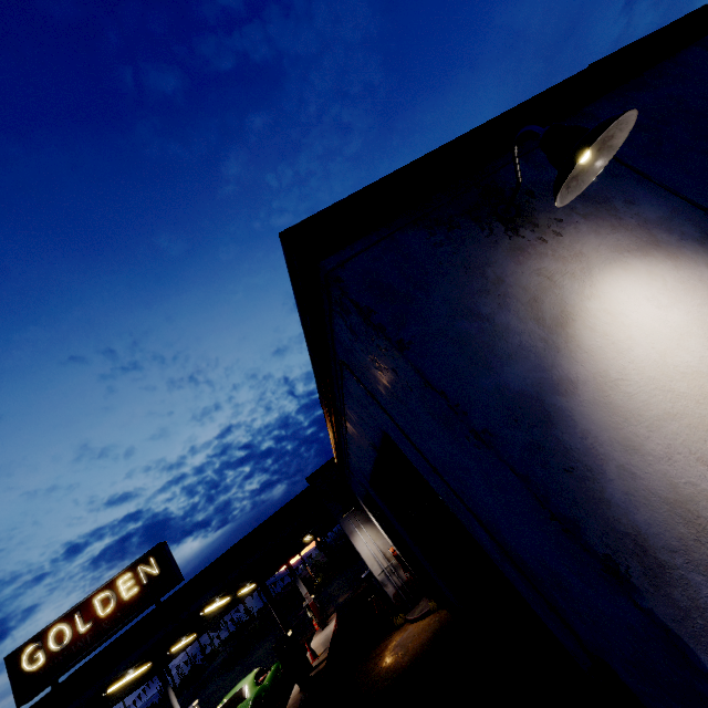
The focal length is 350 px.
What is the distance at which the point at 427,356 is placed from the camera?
1.80 meters

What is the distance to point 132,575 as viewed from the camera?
12461 millimetres

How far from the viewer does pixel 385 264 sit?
207 cm

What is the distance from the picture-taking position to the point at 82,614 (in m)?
12.0

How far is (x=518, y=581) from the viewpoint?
7.86 feet

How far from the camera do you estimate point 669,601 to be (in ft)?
4.38

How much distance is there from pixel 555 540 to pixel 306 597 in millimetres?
21391

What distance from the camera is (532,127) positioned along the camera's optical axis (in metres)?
1.84

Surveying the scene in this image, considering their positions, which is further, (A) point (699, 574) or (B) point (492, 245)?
(B) point (492, 245)

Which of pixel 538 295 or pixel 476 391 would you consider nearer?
pixel 476 391

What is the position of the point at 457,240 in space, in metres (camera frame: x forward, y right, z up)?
(2.15, 0.63, 0.69)

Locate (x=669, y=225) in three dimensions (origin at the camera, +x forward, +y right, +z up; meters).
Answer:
(2.21, 1.97, 0.81)

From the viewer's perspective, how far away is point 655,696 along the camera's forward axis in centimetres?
167

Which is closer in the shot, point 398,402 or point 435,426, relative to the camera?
point 435,426

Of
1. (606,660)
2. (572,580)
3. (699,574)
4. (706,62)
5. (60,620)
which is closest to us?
(699,574)

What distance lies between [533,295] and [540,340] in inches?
11.1

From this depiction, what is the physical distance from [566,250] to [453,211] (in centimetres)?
72

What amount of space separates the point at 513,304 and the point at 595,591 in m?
1.38

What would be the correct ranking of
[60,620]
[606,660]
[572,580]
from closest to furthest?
1. [572,580]
2. [606,660]
3. [60,620]

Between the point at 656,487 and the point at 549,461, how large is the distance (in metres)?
0.45

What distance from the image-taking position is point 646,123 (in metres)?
2.69

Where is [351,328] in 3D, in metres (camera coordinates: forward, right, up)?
(2.23, -0.02, 0.16)

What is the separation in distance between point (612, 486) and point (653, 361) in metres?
0.72
